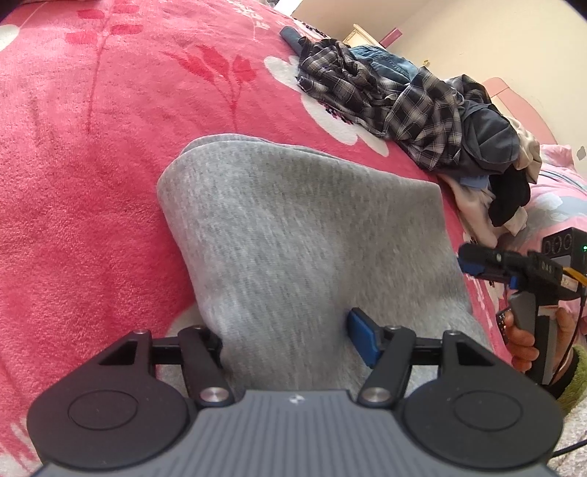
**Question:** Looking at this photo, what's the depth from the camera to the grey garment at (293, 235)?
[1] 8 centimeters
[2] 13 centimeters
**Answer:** [2] 13 centimeters

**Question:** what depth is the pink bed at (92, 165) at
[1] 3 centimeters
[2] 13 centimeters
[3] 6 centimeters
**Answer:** [2] 13 centimeters

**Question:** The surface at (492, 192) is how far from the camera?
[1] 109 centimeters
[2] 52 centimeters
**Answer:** [2] 52 centimeters

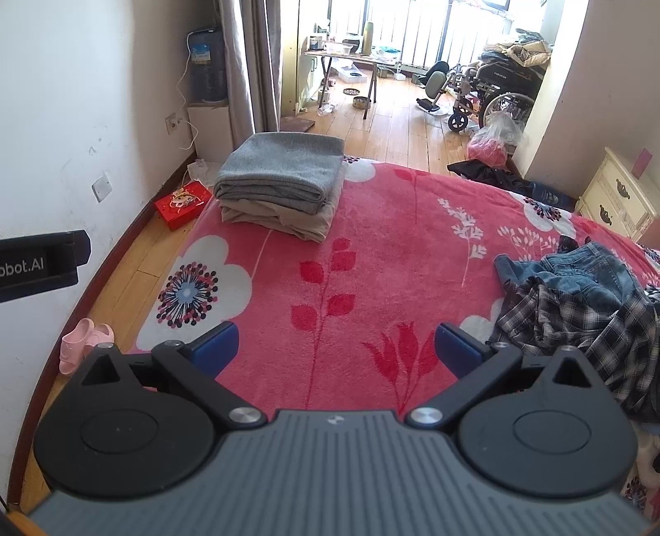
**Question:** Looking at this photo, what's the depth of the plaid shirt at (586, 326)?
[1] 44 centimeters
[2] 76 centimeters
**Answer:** [1] 44 centimeters

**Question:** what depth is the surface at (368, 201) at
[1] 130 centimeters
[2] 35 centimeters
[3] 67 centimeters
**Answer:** [3] 67 centimeters

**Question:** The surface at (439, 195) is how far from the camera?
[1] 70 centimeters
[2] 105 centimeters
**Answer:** [1] 70 centimeters

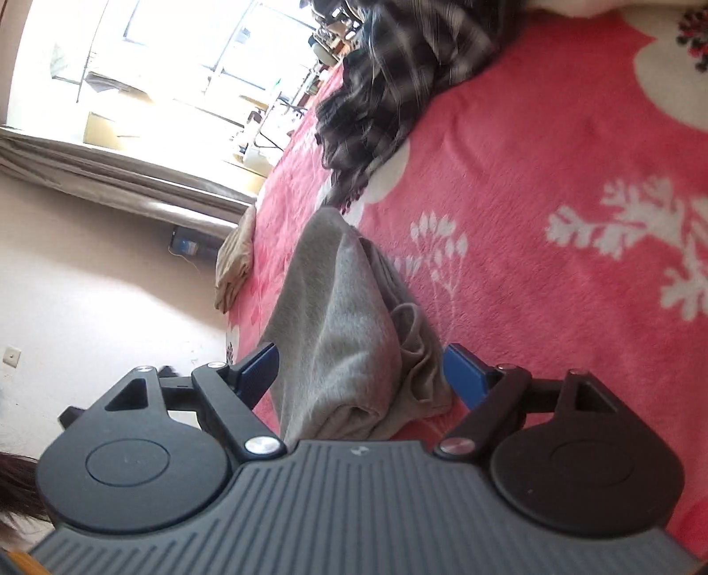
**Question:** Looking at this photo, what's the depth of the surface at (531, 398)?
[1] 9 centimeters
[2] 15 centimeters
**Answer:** [1] 9 centimeters

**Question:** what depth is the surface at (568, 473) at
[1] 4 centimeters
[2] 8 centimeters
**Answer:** [1] 4 centimeters

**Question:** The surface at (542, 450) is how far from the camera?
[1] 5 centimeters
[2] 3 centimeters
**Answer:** [1] 5 centimeters

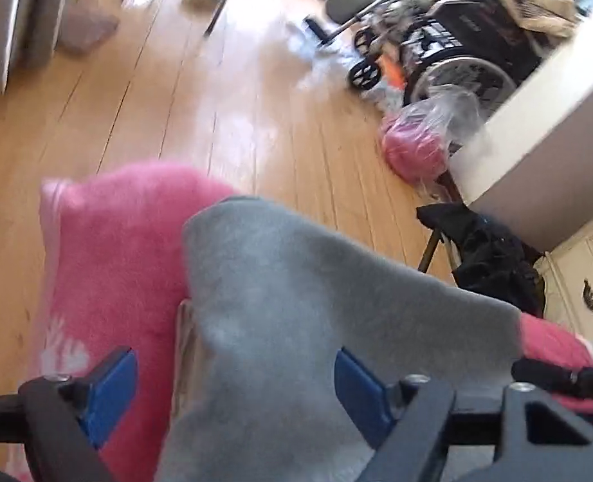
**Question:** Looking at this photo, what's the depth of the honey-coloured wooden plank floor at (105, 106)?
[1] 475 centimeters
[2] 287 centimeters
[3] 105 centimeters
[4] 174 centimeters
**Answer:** [3] 105 centimeters

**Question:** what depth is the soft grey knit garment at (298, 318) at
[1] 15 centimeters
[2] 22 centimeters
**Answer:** [2] 22 centimeters

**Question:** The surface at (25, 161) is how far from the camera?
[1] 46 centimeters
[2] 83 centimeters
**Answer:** [2] 83 centimeters

